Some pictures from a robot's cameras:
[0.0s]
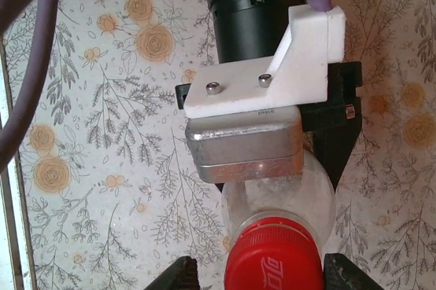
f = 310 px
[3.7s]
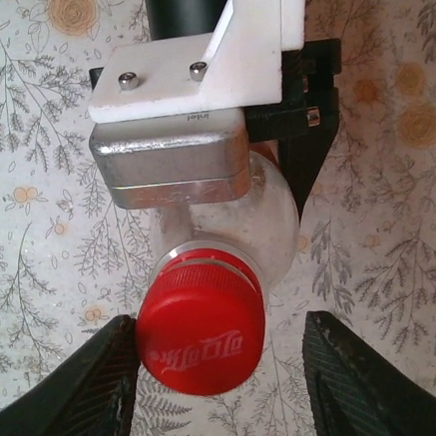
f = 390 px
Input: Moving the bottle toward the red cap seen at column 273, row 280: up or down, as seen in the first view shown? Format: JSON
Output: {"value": "down"}
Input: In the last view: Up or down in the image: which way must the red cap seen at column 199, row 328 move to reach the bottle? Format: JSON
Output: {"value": "up"}
